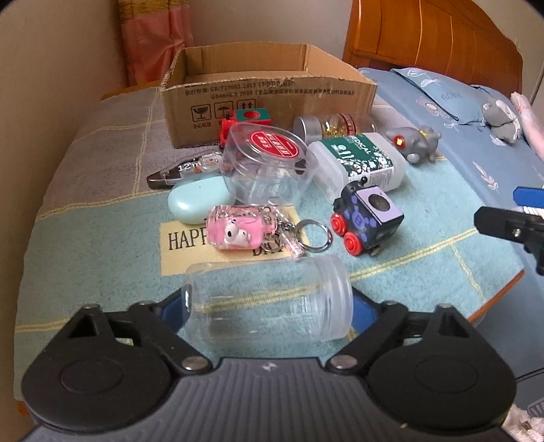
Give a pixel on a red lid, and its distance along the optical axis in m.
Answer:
(268,166), 0.180 m

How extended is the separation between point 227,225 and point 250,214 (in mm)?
19

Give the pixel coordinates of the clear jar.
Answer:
[268,301]

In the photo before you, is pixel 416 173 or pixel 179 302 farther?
pixel 416 173

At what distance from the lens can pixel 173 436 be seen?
1.34 inches

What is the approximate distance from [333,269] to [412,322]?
54mm

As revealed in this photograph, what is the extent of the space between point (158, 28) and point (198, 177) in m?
0.676

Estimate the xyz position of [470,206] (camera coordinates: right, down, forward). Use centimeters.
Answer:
(25.4, -2.8, 24.6)

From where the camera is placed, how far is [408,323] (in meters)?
0.084

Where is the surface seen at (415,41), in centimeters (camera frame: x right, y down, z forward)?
(67.7, -87.2, 78.8)

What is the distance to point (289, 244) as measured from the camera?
0.189 metres

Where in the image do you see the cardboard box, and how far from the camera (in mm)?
(268, 88), 229 mm

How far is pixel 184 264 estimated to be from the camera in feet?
0.594

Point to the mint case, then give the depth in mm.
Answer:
(200, 200), 193 mm

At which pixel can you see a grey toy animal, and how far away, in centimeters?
(414, 144), 24.9 centimeters

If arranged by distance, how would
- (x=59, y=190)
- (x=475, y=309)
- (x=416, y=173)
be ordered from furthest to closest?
1. (x=416, y=173)
2. (x=59, y=190)
3. (x=475, y=309)

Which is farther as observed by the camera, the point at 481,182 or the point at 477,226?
the point at 481,182

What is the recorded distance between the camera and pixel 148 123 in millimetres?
298

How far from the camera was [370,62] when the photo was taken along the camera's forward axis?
869 mm

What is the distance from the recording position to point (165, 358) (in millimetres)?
62

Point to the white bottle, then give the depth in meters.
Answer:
(360, 163), 0.202 meters

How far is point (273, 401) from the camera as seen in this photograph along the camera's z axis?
0.047 m

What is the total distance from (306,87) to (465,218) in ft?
0.775
